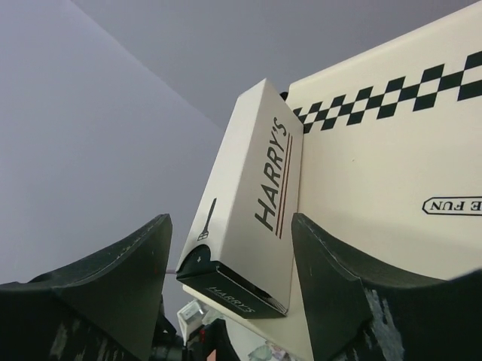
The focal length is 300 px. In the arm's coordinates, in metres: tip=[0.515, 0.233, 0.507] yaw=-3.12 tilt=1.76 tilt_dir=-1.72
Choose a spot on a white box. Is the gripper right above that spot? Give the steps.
White box: pixel (236, 257)
Where the gripper would land: (236, 225)
Gap right in the image: about -0.003 m
Gap up in the image: about -0.016 m
Image right, in the arm's axes = (cos(yaw), sin(yaw)) = (cos(-3.12), sin(-3.12)) = (-1.000, -0.022)
Image up, in the arm's axes = (-sin(yaw), cos(yaw)) = (0.022, -1.000)
Move = gap right * image right + gap up * image up = -0.003 * (-1.000, -0.022) + (-0.016) * (0.022, -1.000) = (0.003, 0.016) m
Target = tip + move = (0.515, 0.233) + (0.003, 0.016) = (0.518, 0.249) m
Length of the move = sqrt(0.003^2 + 0.016^2) = 0.016 m
Lined up (within 0.02 m)? 0.016 < 0.02, so yes
